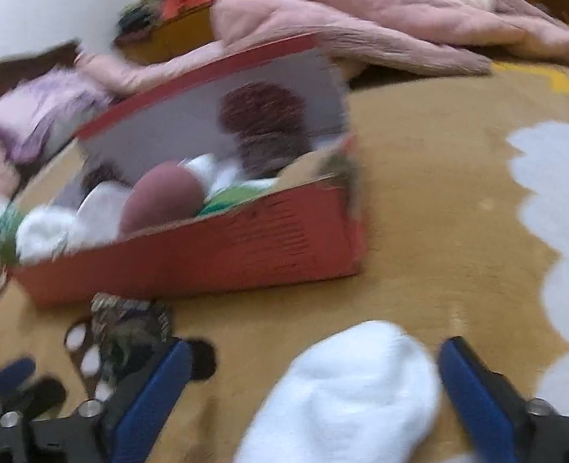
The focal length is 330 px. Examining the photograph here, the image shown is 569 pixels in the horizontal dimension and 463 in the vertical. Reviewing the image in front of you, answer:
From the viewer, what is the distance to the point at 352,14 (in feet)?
1.34

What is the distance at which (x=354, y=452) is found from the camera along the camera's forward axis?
0.07m

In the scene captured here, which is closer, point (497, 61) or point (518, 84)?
point (518, 84)

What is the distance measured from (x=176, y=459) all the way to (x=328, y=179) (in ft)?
0.42

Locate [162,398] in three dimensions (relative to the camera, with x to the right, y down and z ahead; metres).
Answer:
(-0.038, 0.050, 0.085)

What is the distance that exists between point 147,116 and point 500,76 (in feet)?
1.30

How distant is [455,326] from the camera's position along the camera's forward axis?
0.11m

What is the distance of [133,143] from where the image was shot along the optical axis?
0.29 m

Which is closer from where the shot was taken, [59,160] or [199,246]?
[199,246]

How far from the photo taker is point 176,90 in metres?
0.26

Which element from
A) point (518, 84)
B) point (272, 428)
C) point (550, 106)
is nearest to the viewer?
point (272, 428)

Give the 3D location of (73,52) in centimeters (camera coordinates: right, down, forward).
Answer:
(-141.8, -118.3, 157.2)

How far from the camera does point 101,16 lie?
1834 millimetres

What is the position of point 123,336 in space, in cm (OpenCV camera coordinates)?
(-7.3, 4.5, 12.8)

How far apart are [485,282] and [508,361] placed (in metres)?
0.04

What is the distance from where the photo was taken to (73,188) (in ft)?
0.95

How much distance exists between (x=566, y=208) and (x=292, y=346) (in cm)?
16.4

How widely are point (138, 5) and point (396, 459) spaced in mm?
3013

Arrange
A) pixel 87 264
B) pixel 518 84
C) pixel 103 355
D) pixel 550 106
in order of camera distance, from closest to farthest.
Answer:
1. pixel 103 355
2. pixel 87 264
3. pixel 550 106
4. pixel 518 84

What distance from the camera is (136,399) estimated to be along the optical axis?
0.237ft

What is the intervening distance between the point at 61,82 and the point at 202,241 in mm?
1304

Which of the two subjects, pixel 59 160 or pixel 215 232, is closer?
pixel 215 232

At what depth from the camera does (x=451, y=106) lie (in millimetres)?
255
